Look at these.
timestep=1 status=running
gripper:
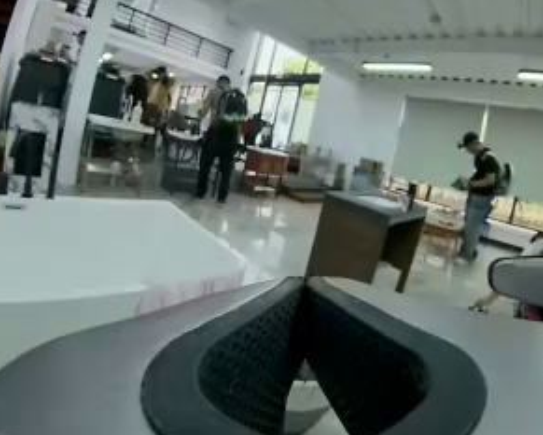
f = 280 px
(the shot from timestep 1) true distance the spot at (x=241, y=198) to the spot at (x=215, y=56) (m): 3.91
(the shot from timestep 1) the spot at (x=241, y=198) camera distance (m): 4.30
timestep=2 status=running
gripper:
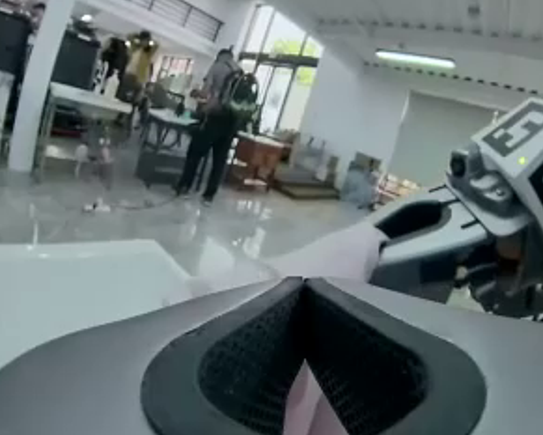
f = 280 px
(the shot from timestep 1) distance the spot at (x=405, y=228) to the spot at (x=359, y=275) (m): 0.74
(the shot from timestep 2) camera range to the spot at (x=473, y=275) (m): 0.18
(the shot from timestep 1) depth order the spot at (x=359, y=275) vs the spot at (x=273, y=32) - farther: spot at (x=273, y=32)
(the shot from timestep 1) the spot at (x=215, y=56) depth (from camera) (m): 5.89
